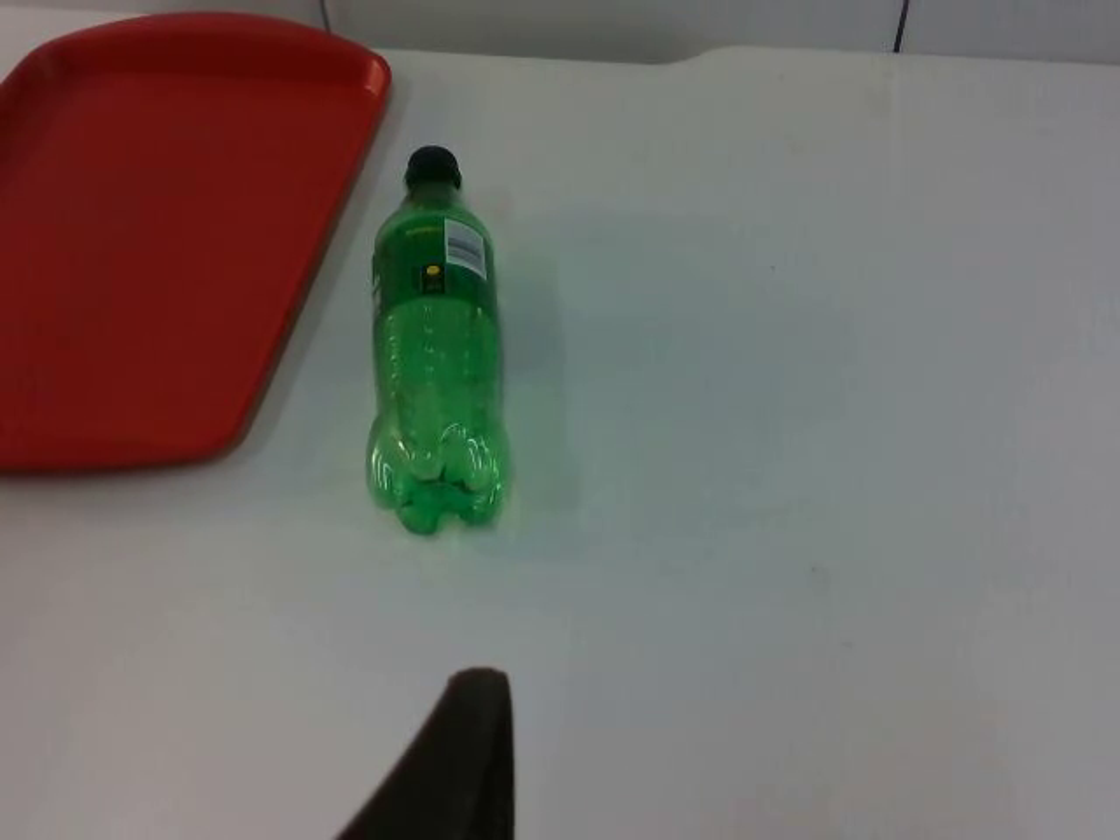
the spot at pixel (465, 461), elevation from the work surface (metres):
0.027
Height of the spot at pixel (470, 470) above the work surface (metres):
0.024
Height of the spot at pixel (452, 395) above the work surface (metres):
0.044
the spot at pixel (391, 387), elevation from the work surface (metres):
0.040
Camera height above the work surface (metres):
0.385
